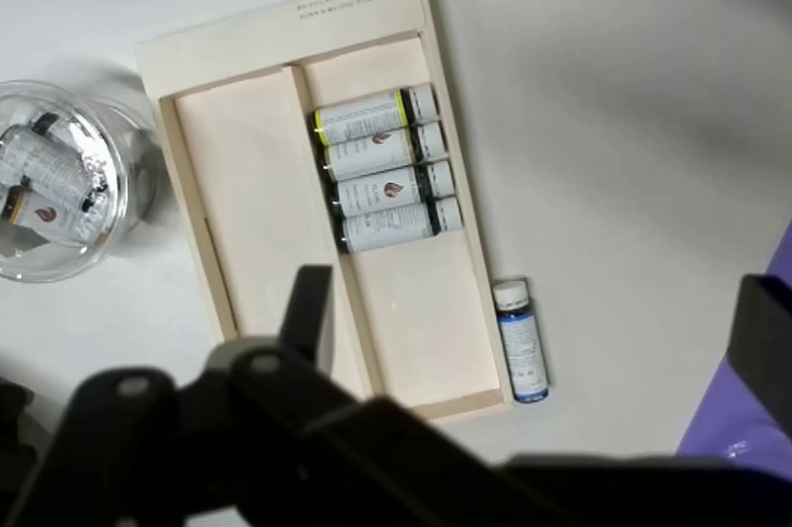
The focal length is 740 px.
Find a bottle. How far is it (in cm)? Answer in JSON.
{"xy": [524, 350], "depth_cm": 50.3}
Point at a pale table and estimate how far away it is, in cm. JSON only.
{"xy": [618, 249], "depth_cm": 49.4}
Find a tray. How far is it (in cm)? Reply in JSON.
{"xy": [241, 179], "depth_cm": 49.5}
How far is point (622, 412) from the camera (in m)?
0.51
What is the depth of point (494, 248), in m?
0.50
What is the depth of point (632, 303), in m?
0.50
